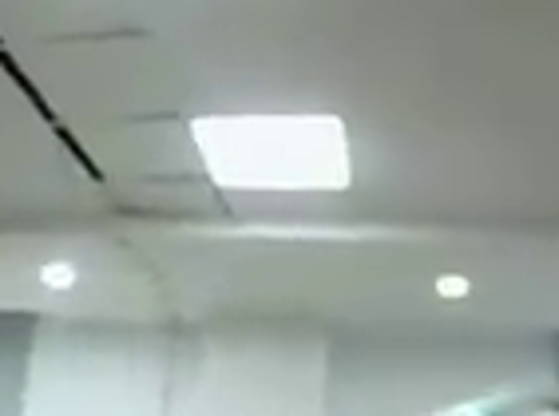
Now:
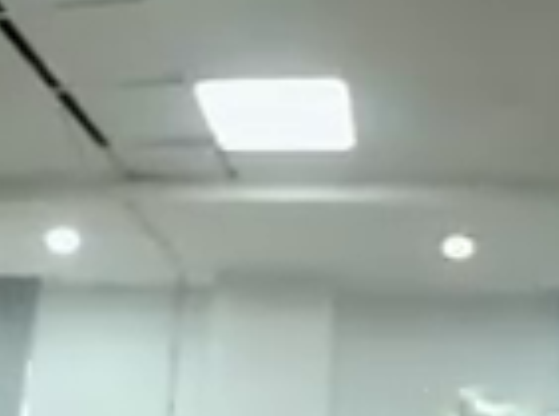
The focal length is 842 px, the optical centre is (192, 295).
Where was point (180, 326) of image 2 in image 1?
[174, 364]
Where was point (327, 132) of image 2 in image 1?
[322, 170]
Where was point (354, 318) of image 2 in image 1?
[348, 357]
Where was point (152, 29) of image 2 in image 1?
[150, 64]
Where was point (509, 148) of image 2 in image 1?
[504, 185]
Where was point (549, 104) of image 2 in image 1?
[543, 142]
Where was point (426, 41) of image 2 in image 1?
[422, 78]
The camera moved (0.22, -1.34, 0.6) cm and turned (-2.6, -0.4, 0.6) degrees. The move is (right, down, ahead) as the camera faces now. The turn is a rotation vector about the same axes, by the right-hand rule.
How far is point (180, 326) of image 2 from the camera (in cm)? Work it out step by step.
In image 1: (174, 364)
Lens distortion: small
With the camera's turn undone = (174, 364) rotated by (2.6, 0.4, -0.6) degrees = (180, 326)
Shift in x = 180 - 180 = 0 px, too small to triangulate
Depth ~ 548.9 cm
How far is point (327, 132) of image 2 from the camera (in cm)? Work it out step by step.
In image 1: (322, 170)
Lens distortion: small
With the camera's turn undone = (322, 170) rotated by (2.6, 0.4, -0.6) degrees = (328, 129)
Shift in y = 129 - 132 = -3 px, too small to triangulate
Depth ~ 355.4 cm
